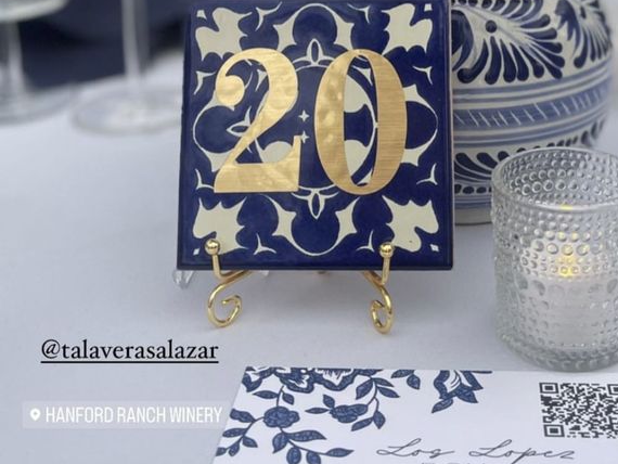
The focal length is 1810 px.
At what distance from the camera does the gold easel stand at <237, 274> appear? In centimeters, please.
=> I'd say 71.7 centimeters.
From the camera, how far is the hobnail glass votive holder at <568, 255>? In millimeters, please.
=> Maybe 669 millimeters.
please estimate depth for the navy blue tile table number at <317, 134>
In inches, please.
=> 28.2 inches or so.
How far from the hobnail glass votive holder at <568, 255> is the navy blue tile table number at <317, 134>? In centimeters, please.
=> The distance is about 11.3 centimeters.
